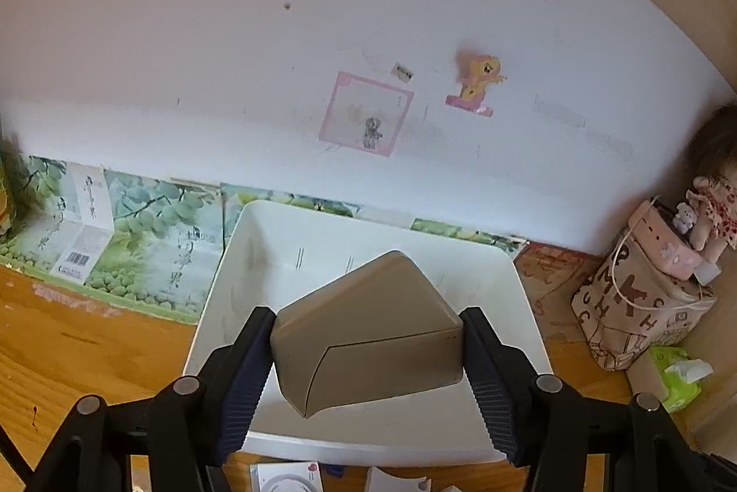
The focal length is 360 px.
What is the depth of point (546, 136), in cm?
34.1
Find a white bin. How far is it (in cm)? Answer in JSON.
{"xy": [248, 241], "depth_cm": 37.4}
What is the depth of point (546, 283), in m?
0.486
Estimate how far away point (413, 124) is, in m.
0.331
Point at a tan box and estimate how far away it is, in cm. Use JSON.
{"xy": [364, 331], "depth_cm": 9.9}
